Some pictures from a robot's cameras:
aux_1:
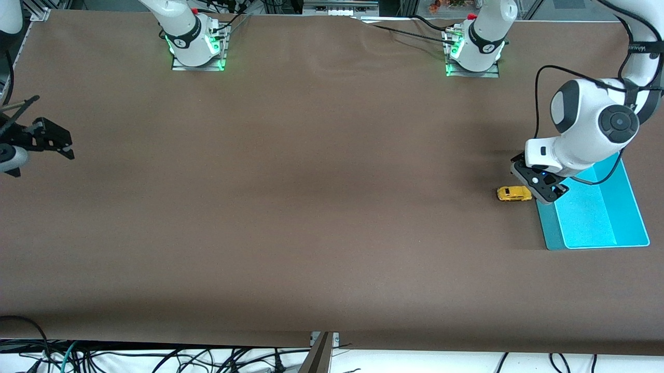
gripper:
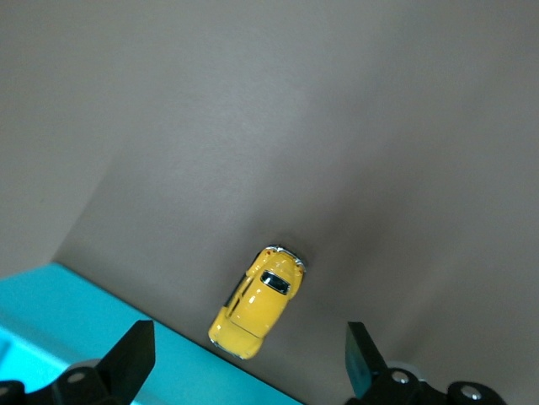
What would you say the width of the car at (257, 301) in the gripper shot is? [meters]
0.044m
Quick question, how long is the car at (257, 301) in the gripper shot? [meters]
0.104m
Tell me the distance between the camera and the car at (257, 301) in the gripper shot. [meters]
0.268m
